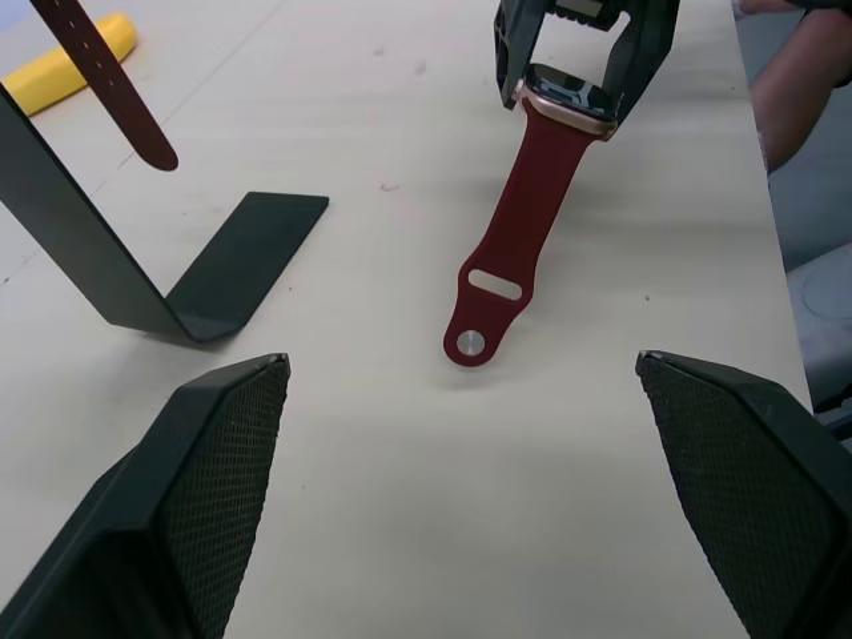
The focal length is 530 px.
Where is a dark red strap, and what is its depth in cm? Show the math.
Location: (96, 65)
Edges: (93, 91), (122, 70)
Size in the image = √((122 - 93)² + (91 - 70)²) = 36 px
Actual size ≈ 1.4 cm
Distance = focal length × actual size / size in the image = 530 × 1.4 / 36 = 20.6 cm
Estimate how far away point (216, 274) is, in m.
0.283
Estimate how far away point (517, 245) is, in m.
0.194
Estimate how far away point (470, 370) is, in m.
0.218
